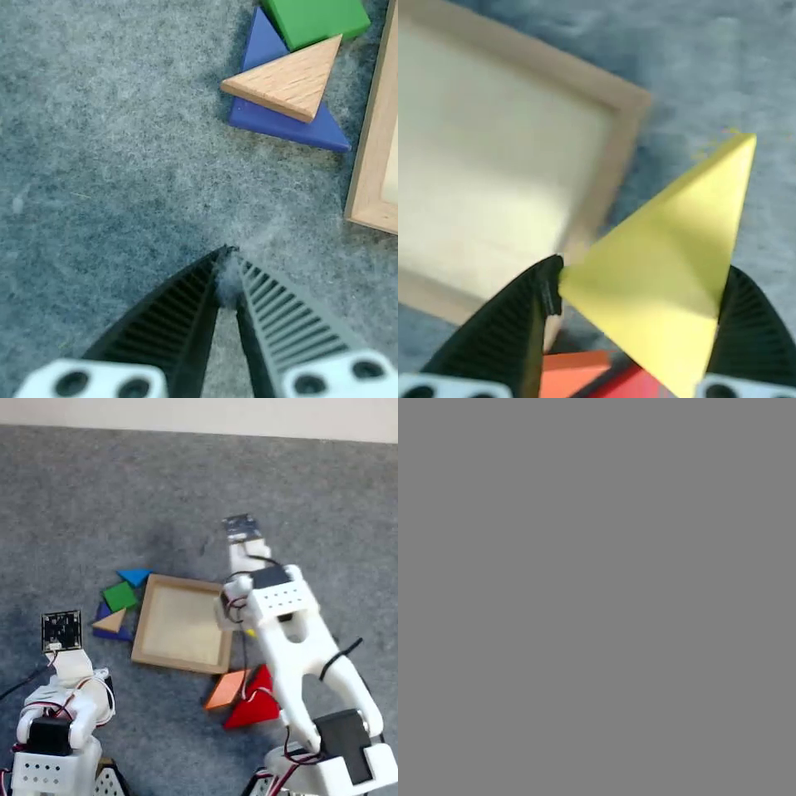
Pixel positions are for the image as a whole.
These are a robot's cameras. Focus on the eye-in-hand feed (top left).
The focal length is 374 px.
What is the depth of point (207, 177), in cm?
14.2
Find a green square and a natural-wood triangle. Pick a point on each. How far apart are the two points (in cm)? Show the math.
Green square: pixel (316, 19), depth: about 14.5 cm
Natural-wood triangle: pixel (287, 78), depth: about 13.2 cm
Offset in the image plane: about 3.0 cm
Depth offset = 14.5 - 13.2 = 1.3 cm
Distance = sqrt(offset in the image plane^2 + depth offset^2) = sqrt(3.0^2 + 1.3^2) = 3.3 cm
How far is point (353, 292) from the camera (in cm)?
14.1
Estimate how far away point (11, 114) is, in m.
0.139
